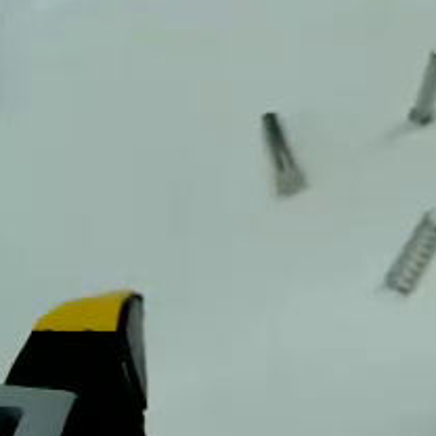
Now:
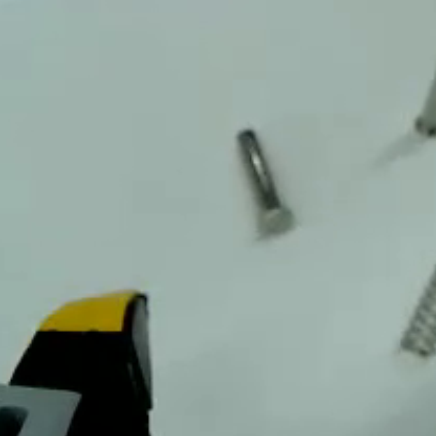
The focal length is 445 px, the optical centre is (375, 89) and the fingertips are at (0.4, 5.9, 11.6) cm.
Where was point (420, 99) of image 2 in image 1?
[413, 95]
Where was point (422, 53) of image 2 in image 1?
[415, 57]
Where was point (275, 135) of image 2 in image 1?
[293, 118]
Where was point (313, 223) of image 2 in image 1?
[322, 185]
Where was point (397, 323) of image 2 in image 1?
[383, 268]
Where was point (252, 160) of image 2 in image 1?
[273, 136]
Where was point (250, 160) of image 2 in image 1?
[271, 136]
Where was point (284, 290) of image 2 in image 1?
[294, 237]
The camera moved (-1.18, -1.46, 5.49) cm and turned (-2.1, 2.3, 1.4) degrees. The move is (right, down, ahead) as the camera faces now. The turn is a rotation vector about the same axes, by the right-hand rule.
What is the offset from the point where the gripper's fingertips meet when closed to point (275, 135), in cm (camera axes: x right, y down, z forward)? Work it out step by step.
Same point in image 1: (293, 118)
Lens distortion: small
Corrected for the turn = (293, 118) rotated by (2.1, -2.3, -1.4) degrees = (275, 104)
Shift in y = 104 − 135 = -31 px
Pixels from centre = 104 − 89 = 15 px
Depth = (focal length × move down − pixels from centre × move ahead) ÷ shift = (445 × (-1.46) − 15 × 5.49) ÷ (-31) = (-649.7 − 82.35) ÷ (-31) = -732.05 ÷ (-31) = 23.6 cm
Right of the camera = (x − centre x) × depth ÷ focal length = (275 − 375) × 23.6 ÷ 445 = -5.3 cm
Down from the camera = (y − centre y) × depth ÷ focal length = (135 − 89) × 23.6 ÷ 445 = 2.4 cm
Offset = (right, down, depth) − fingertips = (-5.3, 2.4, 23.6) − (0.4, 5.9, 11.6) = (-5.7, -3.5, 12.0) cm
Between the fingers? no
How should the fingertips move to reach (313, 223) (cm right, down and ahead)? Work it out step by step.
Same point in image 1: (322, 185)
Lens distortion: small
Corrected for the turn = (322, 185) rotated by (2.1, -2.3, -1.4) degrees = (306, 170)
Shift in y = 170 − 223 = -53 px
Pixels from centre = 170 − 89 = 81 px
Depth = (focal length × move down − pixels from centre × move ahead) ÷ shift = (445 × (-1.46) − 81 × 5.49) ÷ (-53) = (-649.7 − 444.69) ÷ (-53) = -1094.39 ÷ (-53) = 20.6 cm
Right of the camera ≈ -3.0 cm
Down from the camera ≈ 6.4 cm
Offset = (right, down, depth) − fingertips = (-3.0, 6.4, 20.6) − (0.4, 5.9, 11.6) = (-3.4, 0.5, 9.0) cm
Between the fingers? no
